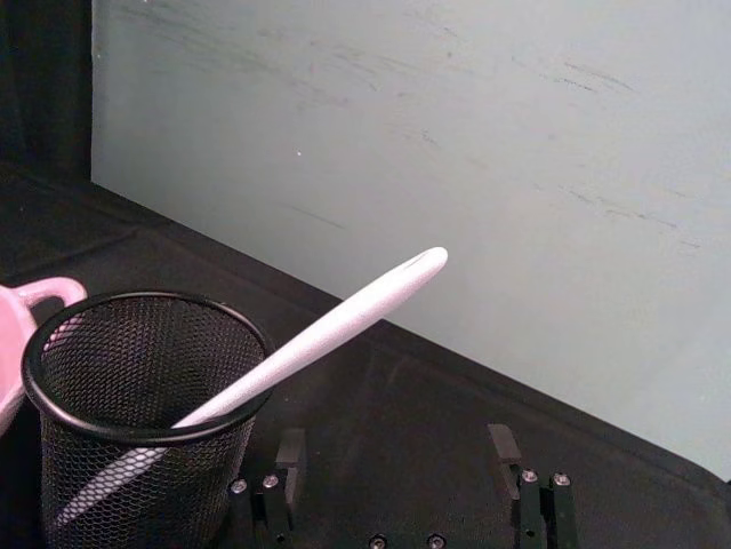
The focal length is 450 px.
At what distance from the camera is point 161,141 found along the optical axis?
81.3cm

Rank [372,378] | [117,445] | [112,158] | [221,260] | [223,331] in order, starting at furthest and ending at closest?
1. [112,158]
2. [221,260]
3. [372,378]
4. [223,331]
5. [117,445]

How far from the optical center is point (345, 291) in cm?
80.6

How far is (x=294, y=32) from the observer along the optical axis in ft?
2.209

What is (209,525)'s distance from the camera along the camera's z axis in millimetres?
209

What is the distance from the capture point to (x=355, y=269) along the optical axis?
2.574 ft

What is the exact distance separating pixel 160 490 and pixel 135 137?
0.818 metres

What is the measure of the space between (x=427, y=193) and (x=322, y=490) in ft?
1.678

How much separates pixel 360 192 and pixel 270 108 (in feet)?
0.658

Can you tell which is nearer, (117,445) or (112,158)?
(117,445)

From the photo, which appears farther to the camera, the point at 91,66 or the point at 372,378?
the point at 91,66

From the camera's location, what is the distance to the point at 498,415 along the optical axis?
0.371 metres

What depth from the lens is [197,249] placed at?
1.450 feet

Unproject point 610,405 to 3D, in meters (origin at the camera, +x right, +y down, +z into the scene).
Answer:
(0.405, 0.214, 0.735)

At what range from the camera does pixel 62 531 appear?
0.183 metres

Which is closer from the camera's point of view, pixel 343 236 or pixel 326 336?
pixel 326 336

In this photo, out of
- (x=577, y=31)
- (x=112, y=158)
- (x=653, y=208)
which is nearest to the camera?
(x=577, y=31)

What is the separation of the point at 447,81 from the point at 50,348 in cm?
59.7

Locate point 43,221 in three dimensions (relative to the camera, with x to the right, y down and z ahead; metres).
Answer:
(-0.294, -0.049, 0.408)

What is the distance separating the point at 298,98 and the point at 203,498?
64.0 centimetres

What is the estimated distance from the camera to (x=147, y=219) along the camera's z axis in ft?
1.516

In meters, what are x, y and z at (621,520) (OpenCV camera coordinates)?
(0.182, 0.174, 0.316)

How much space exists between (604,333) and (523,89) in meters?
0.386
